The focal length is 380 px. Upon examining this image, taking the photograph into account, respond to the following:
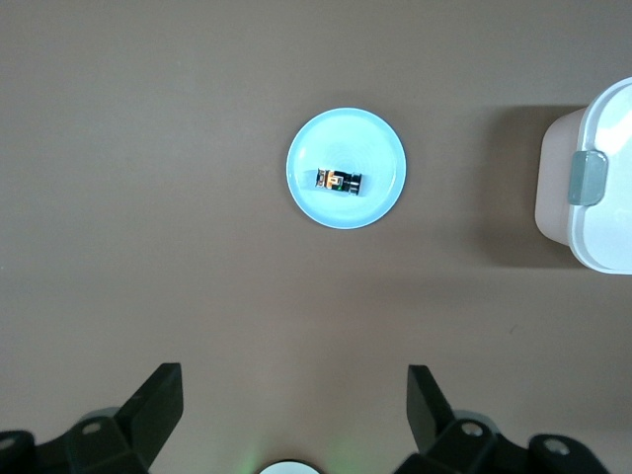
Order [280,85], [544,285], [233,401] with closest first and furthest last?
[280,85] → [544,285] → [233,401]

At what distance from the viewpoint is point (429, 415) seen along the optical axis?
0.388ft

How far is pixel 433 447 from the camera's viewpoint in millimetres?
99

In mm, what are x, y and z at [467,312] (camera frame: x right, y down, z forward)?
(253, 122, 651)

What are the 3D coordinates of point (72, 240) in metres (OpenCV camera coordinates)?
(-0.419, -0.001, 0.645)

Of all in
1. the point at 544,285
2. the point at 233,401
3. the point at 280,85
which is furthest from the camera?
the point at 233,401

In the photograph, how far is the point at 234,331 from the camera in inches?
26.22

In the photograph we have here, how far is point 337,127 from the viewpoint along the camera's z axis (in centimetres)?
59.7

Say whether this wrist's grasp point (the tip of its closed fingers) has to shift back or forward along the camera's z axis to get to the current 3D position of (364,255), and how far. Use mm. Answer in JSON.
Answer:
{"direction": "forward", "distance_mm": 474}

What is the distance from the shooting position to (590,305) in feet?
2.112

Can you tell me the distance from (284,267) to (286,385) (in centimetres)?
21.7

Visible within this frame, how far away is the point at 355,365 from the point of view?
671 mm

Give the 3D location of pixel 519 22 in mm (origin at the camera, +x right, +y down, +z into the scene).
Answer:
(303, -330, 571)

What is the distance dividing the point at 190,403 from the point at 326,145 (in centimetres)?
51.7

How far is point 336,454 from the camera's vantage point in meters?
0.703

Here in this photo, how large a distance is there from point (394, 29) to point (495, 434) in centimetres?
60.7

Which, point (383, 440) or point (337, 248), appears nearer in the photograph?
point (337, 248)

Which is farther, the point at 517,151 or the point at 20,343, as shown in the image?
the point at 20,343

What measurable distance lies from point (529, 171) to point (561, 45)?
19.0 cm

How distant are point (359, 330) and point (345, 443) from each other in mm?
223

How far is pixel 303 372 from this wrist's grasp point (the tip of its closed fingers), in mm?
540

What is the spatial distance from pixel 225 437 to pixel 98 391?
247 mm

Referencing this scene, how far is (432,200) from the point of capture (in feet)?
2.034

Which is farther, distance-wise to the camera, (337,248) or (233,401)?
(233,401)

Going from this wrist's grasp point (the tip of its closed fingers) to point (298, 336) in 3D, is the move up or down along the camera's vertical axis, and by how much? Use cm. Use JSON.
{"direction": "down", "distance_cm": 10.3}

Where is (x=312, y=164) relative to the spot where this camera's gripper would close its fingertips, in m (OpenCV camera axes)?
(0.000, -0.184, 0.444)

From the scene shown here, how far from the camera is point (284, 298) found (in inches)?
25.74
